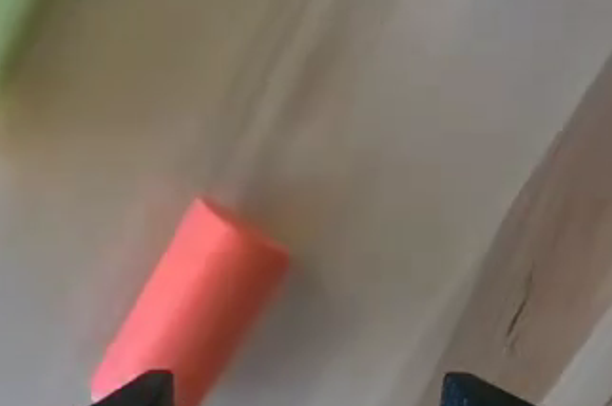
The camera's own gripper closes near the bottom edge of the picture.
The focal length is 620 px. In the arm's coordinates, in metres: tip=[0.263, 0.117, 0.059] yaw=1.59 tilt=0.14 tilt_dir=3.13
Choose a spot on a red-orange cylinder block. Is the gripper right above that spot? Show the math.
Red-orange cylinder block: at (223, 268)
Where the gripper would land: (298, 312)
Offset right in the picture ≈ -0.020 m
Offset up in the picture ≈ 0.017 m
Picture right, in the arm's axes = (cos(yaw), sin(yaw)) = (cos(1.59), sin(1.59)) = (-0.019, 1.000)
Picture up, in the arm's axes = (-sin(yaw), cos(yaw)) = (-1.000, -0.019)
Move = offset right · picture right + offset up · picture up = -0.020 · (-0.019, 1.000) + 0.017 · (-1.000, -0.019) = (-0.017, -0.020) m
Target = tip + move = (0.263, 0.117) + (-0.017, -0.020) = (0.246, 0.097) m
Length of the move = √((-0.017)² + (-0.020)²) = 0.026 m
Lined up (within 0.02 m)? 0.026 ≥ 0.02, so no
